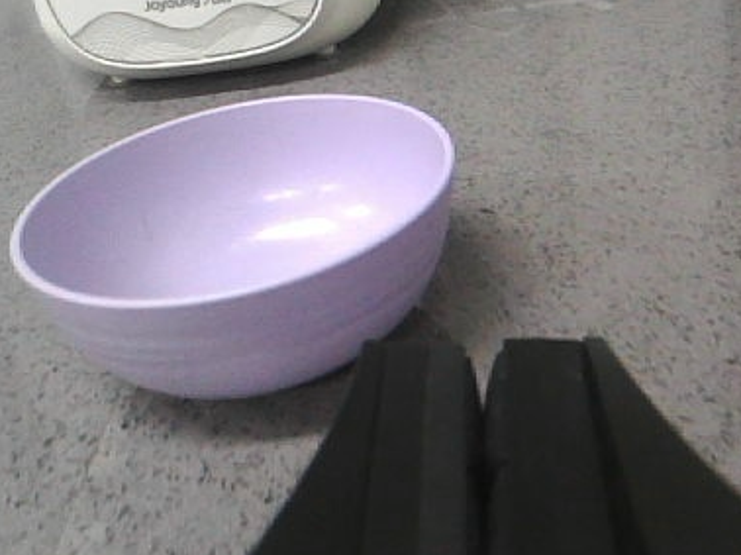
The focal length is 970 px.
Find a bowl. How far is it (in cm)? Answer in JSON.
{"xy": [222, 253], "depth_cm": 34.5}
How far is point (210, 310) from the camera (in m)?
0.25
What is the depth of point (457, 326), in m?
0.32
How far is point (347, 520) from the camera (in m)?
0.08
